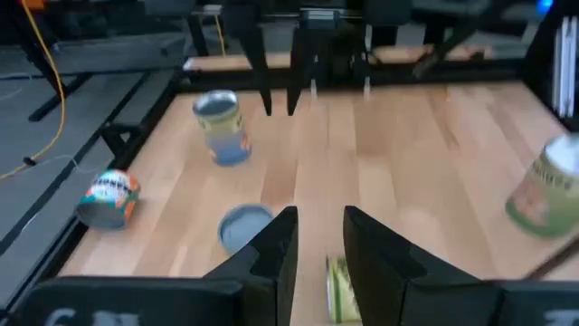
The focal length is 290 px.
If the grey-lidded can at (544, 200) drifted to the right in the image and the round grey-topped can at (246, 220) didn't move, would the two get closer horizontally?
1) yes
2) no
2

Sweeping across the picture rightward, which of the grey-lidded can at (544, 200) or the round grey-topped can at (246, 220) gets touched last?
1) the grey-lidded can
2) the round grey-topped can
1

